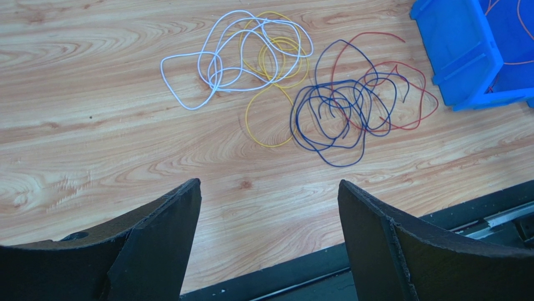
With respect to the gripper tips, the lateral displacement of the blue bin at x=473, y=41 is 30.1 centimeters right.
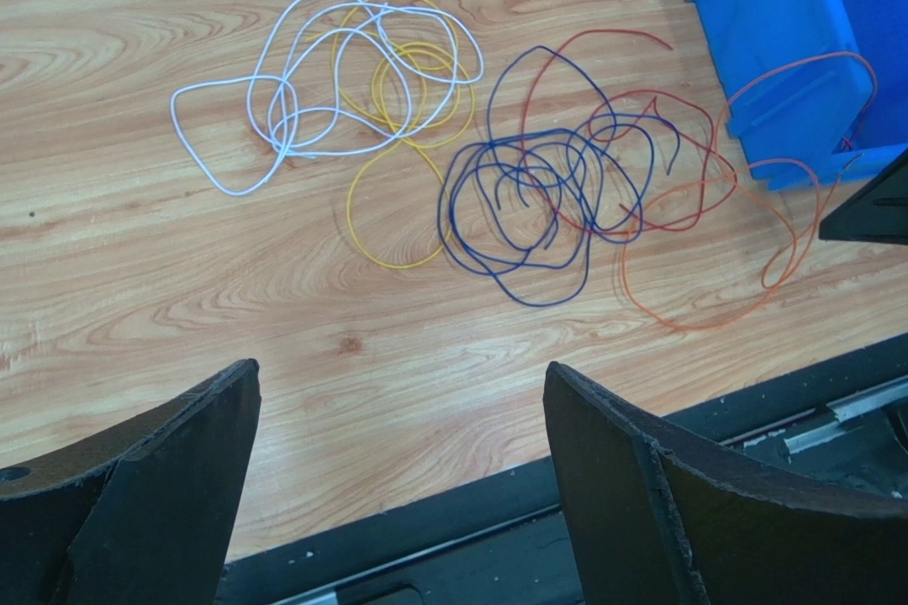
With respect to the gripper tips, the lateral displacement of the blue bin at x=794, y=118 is 29.7 centimeters right.
